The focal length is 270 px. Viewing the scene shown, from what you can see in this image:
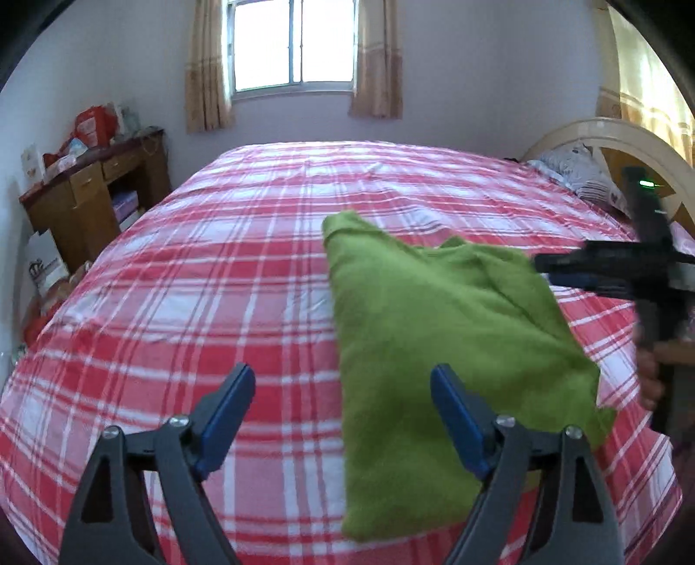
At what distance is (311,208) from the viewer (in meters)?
0.424

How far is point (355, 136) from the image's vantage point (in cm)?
177.1

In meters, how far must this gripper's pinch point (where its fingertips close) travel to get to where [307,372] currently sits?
0.067

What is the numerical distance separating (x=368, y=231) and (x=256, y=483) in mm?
242

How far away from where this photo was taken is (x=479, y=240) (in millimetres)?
357

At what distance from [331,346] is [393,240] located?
129 mm

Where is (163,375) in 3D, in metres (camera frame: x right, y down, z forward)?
(-0.142, 0.064, 0.173)

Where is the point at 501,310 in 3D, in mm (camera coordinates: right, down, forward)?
(135, 12, 191)

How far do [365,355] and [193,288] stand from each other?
0.205 meters

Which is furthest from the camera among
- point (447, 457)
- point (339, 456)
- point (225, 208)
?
point (225, 208)

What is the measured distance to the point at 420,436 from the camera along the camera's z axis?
12.0 cm

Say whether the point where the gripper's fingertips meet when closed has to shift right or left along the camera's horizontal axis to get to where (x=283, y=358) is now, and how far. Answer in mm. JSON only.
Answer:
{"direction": "left", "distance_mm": 42}

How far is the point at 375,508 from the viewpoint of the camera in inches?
3.83

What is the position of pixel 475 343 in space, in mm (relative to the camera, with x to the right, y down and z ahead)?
(91, 31, 156)

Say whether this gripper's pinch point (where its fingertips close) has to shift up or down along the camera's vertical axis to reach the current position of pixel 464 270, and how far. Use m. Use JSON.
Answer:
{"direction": "up", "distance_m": 0.061}

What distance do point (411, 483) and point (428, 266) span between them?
0.192 metres

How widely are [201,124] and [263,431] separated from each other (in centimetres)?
210.6

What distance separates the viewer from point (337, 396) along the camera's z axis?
0.174m

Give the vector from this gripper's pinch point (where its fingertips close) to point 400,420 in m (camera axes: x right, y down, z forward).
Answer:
(0.033, 0.032, -0.003)

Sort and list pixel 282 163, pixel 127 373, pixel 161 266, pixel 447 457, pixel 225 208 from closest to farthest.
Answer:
pixel 447 457 → pixel 127 373 → pixel 161 266 → pixel 225 208 → pixel 282 163

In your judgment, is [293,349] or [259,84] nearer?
[293,349]

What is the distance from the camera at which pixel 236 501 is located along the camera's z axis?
11.3cm

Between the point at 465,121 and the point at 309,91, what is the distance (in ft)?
4.239

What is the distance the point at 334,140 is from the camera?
5.839 feet

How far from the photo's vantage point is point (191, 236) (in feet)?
1.126

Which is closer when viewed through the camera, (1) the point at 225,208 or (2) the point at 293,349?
(2) the point at 293,349
